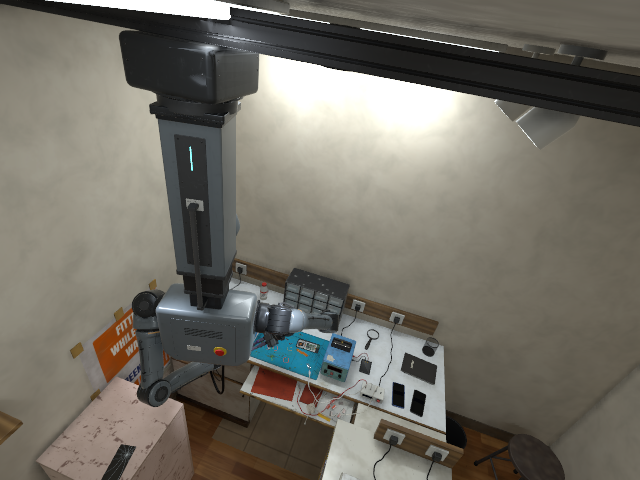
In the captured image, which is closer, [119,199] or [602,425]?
[119,199]

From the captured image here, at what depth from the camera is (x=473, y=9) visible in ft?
1.054

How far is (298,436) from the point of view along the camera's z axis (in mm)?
2344

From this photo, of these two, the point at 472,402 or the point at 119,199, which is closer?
the point at 119,199

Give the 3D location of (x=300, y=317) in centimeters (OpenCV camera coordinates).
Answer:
(-7.8, 30.8, 129.9)

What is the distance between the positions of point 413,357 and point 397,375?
0.614 feet

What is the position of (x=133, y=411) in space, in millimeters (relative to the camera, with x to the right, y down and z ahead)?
(-899, 827, 1574)

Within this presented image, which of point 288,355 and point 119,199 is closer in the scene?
point 119,199

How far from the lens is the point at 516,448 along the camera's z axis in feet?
6.622

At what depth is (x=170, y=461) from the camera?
1.680m

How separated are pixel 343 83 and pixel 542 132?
1122 mm

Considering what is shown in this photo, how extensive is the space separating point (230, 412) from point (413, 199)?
1934 mm

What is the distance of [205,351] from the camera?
1.204 meters

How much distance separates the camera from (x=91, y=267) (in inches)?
54.16

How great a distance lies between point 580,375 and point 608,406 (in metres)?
0.237

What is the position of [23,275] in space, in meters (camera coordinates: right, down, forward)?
(-1.011, 0.121, 1.113)

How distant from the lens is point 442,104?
151.9 centimetres

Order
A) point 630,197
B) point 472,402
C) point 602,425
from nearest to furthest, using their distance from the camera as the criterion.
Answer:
point 630,197 → point 602,425 → point 472,402

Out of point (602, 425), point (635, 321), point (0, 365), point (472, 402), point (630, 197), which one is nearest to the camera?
point (0, 365)

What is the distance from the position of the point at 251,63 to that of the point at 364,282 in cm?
161.8

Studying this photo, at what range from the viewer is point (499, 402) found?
2350 mm

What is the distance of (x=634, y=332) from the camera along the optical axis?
1.797 metres

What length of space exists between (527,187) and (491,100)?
18.15 inches
